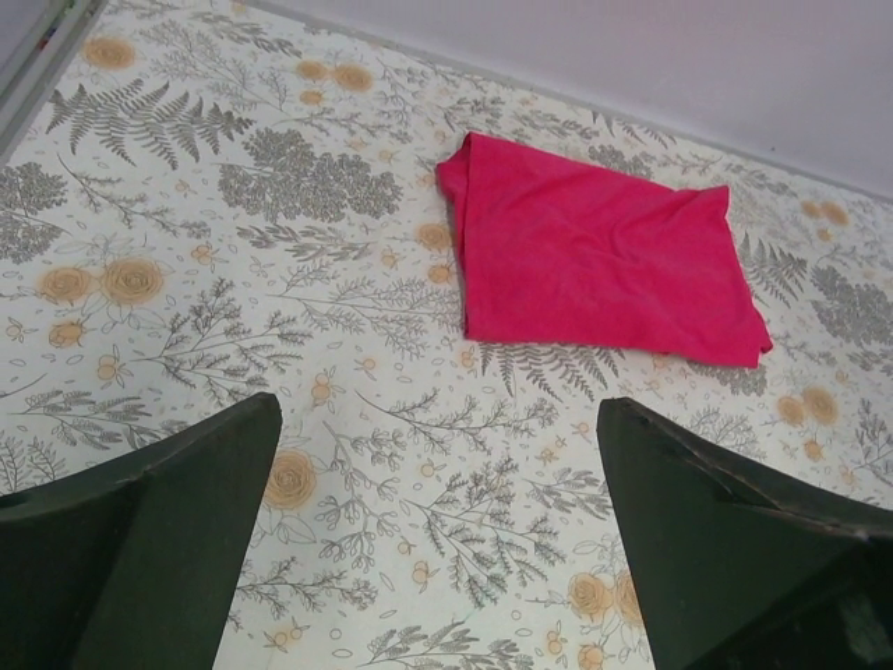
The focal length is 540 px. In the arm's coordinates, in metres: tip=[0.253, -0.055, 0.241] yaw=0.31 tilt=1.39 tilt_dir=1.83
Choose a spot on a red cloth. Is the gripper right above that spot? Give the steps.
Red cloth: pixel (578, 251)
Spot straight below the gripper: (337, 543)
Gap right in the picture ≈ 0.190 m
Gap up in the picture ≈ 0.257 m
Picture right, in the arm's axes = (cos(yaw), sin(yaw)) = (cos(0.31), sin(0.31)) = (0.952, 0.305)
Picture up, in the arm's axes = (-sin(yaw), cos(yaw)) = (-0.305, 0.952)
Move = gap right × picture right + gap up × picture up = 0.190 × (0.952, 0.305) + 0.257 × (-0.305, 0.952) = (0.102, 0.303) m
Goal = tip + move = (0.253, -0.055) + (0.102, 0.303) = (0.355, 0.248) m
Length of the move = √(0.102² + 0.303²) = 0.320 m
Lined up (within 0.02 m)? 0.320 ≥ 0.02, so no
